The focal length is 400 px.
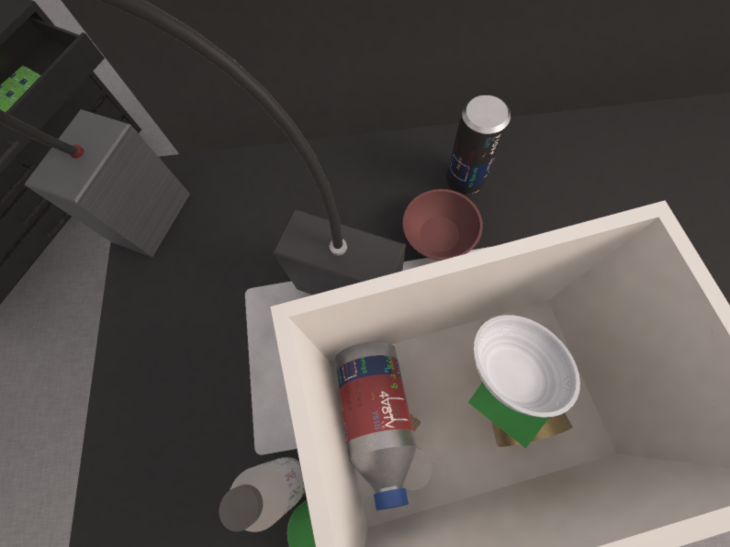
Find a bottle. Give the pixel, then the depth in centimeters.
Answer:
[376,419], 37.4 centimeters

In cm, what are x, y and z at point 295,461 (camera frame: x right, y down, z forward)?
(-7.7, 20.6, 44.5)

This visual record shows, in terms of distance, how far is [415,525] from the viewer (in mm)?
380

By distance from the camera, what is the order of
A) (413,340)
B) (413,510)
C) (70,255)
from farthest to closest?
(70,255) → (413,340) → (413,510)

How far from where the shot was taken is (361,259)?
1.312 ft

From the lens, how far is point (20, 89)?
113.2 cm

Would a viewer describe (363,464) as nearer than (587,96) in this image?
Yes

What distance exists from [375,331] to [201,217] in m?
0.324

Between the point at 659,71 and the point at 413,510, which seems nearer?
the point at 413,510

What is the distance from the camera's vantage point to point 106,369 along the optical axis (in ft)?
1.647

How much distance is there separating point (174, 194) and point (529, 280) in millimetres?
461

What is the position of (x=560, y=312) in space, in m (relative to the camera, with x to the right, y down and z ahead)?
(0.230, 0.046, 0.476)

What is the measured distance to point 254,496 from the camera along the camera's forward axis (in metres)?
0.309

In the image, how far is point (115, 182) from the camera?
45.1 centimetres

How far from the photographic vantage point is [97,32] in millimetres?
579

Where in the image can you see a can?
(477, 142)

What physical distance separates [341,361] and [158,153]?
59.08 inches

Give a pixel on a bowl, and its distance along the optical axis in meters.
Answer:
(526, 366), 0.330 meters

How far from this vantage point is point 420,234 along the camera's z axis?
53.8 cm
